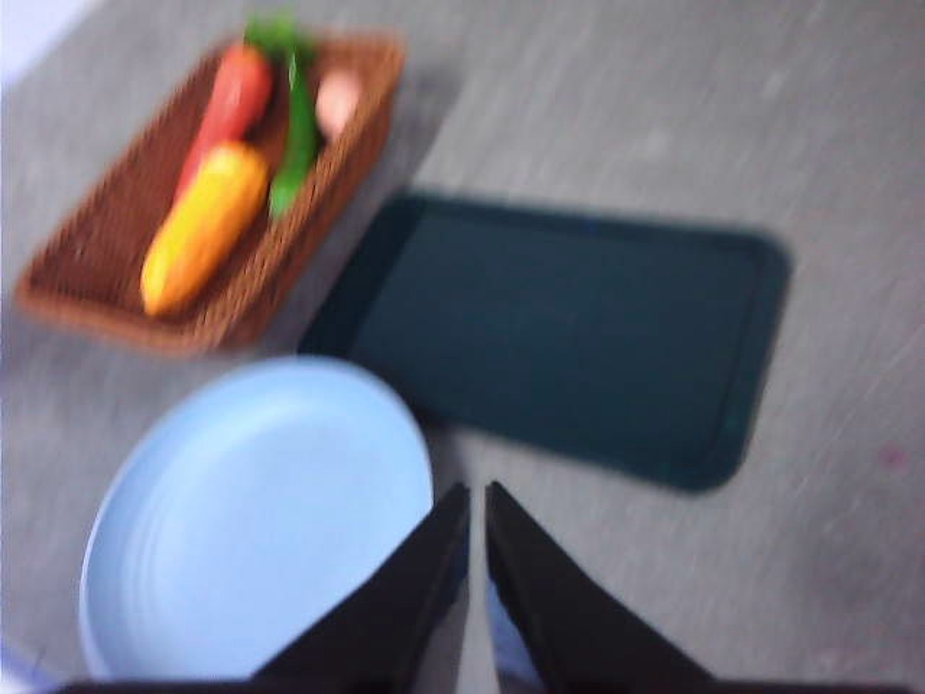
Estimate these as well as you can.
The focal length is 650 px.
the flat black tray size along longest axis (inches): 11
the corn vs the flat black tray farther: corn
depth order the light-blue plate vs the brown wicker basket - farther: brown wicker basket
